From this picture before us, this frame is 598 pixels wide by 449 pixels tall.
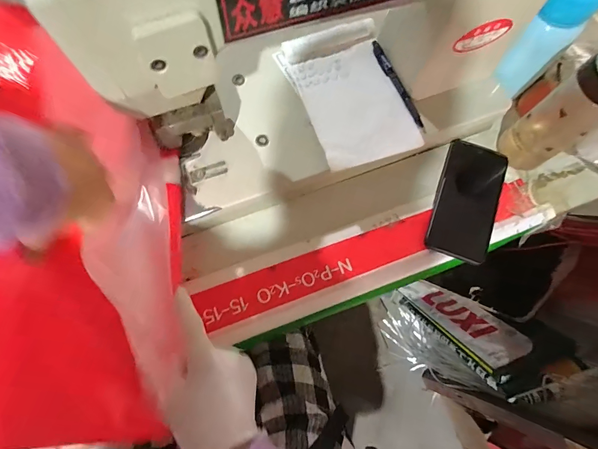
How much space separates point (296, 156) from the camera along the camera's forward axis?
1.405 feet

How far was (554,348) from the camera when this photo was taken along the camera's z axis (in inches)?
30.03

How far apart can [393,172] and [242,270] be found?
9.77 inches

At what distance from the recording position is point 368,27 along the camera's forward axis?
0.46 metres

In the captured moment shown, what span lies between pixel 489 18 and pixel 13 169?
0.44m

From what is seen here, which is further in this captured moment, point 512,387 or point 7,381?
point 512,387

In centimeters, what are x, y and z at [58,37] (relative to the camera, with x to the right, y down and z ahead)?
(-16.0, -12.4, 21.7)

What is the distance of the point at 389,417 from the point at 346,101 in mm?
967

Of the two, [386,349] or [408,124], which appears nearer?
[408,124]

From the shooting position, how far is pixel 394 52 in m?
0.44

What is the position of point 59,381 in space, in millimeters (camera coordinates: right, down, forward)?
(-207, 136, 283)

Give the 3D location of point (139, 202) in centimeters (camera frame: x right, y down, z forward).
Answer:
(-16.9, -2.3, 35.0)

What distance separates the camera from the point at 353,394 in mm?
1015

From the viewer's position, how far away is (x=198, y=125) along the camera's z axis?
0.36 m

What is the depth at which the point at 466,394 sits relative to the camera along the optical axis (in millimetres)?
850

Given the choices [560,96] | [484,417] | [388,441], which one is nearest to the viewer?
[560,96]

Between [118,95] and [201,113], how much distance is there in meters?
0.10

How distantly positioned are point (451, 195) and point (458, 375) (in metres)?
0.54

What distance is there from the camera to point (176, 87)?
27.3 centimetres

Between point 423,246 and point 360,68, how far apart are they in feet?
0.83

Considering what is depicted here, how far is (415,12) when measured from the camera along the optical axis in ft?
1.30

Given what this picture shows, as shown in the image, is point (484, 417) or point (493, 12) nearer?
point (493, 12)

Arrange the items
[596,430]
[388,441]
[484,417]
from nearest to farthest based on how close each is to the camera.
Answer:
[596,430]
[484,417]
[388,441]
